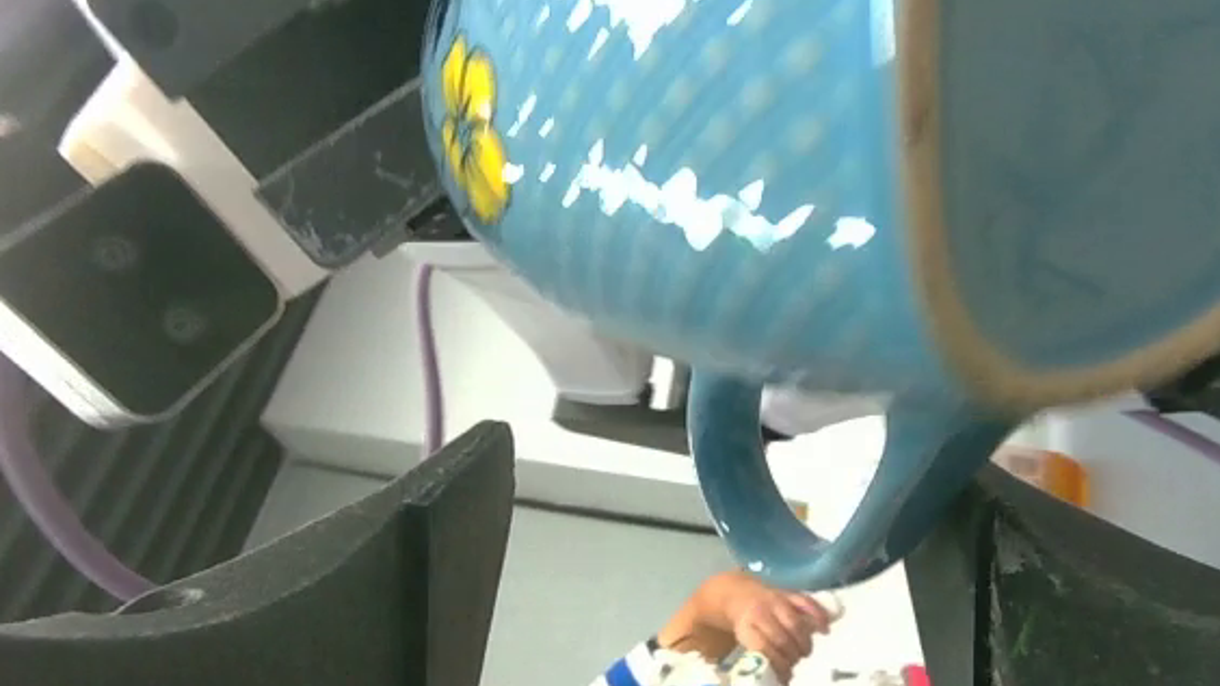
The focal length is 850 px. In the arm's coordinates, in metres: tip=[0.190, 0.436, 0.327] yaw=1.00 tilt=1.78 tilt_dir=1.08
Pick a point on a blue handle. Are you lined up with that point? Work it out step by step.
Blue handle: pixel (939, 442)
Going straight down, the gripper lands at: (699, 430)
Offset right in the image ≈ -0.024 m (measured in the arm's xy plane; from this camera angle, the point appears right of the landing spot)
Offset up in the image ≈ -0.052 m
Image right, in the arm's axes = (cos(yaw), sin(yaw)) = (cos(1.00), sin(1.00)) = (0.540, 0.841)
Image up, in the arm's axes = (-sin(yaw), cos(yaw)) = (-0.841, 0.540)
Move = offset right * image right + offset up * image up = -0.024 * (0.540, 0.841) + (-0.052) * (-0.841, 0.540) = (0.031, -0.048) m
Target = tip + move = (0.190, 0.436) + (0.031, -0.048) = (0.221, 0.388) m
Distance to move = sqrt(0.031^2 + (-0.048)^2) = 0.057 m
Lined up (within 0.02 m)? 0.057 >= 0.02, so no
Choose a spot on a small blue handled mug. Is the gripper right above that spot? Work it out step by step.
Small blue handled mug: pixel (920, 107)
Going straight down, the gripper lands at: (699, 430)
Offset right in the image ≈ -0.021 m (measured in the arm's xy plane; from this camera angle, the point appears right of the landing spot)
Offset up in the image ≈ -0.093 m (measured in the arm's xy plane; from this camera angle, the point appears above the landing spot)
Image right, in the arm's axes = (cos(yaw), sin(yaw)) = (cos(1.00), sin(1.00)) = (0.540, 0.841)
Image up, in the arm's axes = (-sin(yaw), cos(yaw)) = (-0.841, 0.540)
Move = offset right * image right + offset up * image up = -0.021 * (0.540, 0.841) + (-0.093) * (-0.841, 0.540) = (0.067, -0.068) m
Target = tip + move = (0.190, 0.436) + (0.067, -0.068) = (0.257, 0.368) m
Distance to move = sqrt(0.067^2 + (-0.068)^2) = 0.095 m
Lined up (within 0.02 m)? 0.095 >= 0.02, so no
